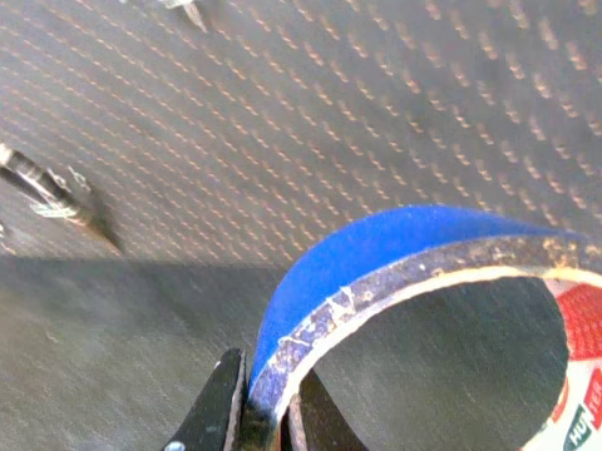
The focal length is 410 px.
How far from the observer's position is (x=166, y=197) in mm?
356

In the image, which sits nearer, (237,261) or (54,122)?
(54,122)

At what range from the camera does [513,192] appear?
272 millimetres

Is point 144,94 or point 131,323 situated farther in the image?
point 131,323

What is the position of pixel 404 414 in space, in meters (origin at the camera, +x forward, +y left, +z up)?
(0.267, -0.065, -0.120)

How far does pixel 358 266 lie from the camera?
0.260 ft

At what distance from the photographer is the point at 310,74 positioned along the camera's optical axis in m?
0.248

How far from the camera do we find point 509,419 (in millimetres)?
251

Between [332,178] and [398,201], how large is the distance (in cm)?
4.8

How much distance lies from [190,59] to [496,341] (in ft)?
0.888

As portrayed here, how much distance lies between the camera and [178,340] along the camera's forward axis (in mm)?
351

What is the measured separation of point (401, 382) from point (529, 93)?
190 mm

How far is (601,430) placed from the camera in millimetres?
116

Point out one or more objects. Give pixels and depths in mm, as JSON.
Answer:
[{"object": "blue tape roll", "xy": [400, 252], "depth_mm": 77}, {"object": "pegboard", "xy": [391, 113], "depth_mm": 253}]

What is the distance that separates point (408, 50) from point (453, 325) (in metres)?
0.183

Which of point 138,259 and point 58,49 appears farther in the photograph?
point 138,259

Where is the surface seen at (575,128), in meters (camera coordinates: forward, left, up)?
(0.235, -0.147, 0.052)

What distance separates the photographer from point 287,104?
265 mm
